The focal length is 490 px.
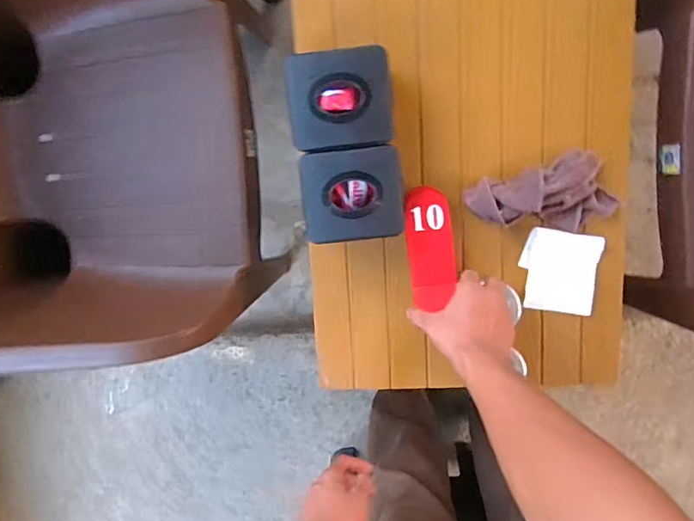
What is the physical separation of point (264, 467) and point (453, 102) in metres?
0.965

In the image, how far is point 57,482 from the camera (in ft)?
4.089

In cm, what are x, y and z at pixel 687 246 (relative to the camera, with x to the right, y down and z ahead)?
(50.1, -2.1, 73.0)

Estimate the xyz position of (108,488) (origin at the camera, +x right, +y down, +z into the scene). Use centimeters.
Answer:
(-60.3, 57.7, 122.3)

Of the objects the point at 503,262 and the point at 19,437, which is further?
the point at 19,437

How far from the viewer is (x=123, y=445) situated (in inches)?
46.94

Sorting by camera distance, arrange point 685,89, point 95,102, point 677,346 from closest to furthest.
point 685,89 < point 95,102 < point 677,346

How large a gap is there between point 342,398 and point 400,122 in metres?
0.703

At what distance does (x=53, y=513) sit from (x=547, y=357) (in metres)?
1.306

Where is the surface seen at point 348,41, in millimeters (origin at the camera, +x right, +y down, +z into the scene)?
(2, -304, 677)

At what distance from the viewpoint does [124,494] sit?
122.0 cm

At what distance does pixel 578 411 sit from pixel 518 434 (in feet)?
2.830

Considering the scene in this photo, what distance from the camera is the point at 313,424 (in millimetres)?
1184

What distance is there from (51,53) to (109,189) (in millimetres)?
222

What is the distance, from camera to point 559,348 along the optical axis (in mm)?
726

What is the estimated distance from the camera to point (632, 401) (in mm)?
1142

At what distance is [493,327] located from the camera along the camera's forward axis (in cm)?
51.2

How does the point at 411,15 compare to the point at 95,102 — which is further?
the point at 95,102

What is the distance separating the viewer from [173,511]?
1.221 m

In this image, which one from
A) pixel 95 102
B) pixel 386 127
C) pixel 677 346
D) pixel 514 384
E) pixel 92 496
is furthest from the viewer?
pixel 92 496

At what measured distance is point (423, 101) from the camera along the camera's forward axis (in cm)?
68.2

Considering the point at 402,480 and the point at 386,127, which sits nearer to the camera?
the point at 386,127

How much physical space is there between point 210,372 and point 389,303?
607 mm
